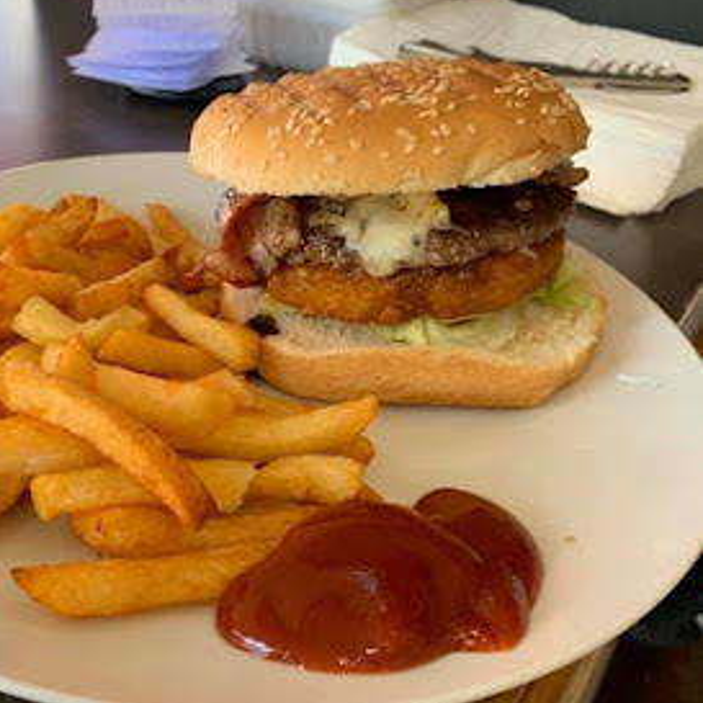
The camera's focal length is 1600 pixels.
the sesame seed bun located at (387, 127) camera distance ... 0.470 meters
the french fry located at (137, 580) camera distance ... 0.372 meters
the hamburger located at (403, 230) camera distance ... 0.474 meters
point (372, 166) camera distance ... 0.465 meters
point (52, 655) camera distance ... 0.363 meters
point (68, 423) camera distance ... 0.398 meters
